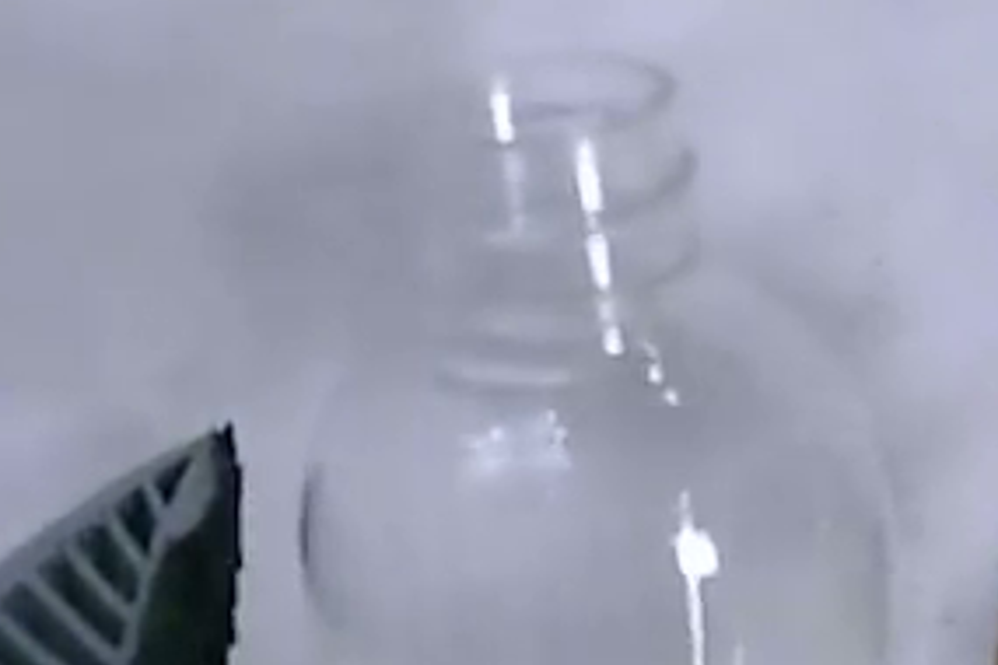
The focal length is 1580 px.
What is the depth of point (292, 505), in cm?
13.8
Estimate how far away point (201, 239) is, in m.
0.129
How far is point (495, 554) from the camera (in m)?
0.136
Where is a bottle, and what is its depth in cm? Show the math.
Position in the image: (593, 509)
Endpoints: (302, 566), (884, 566)
Size in pixels = 884 - 302 = 582 px
True size ≈ 5.1 cm
Depth = focal length × true size / size in pixels = 1580 × 5.1 / 582 = 13.8 cm
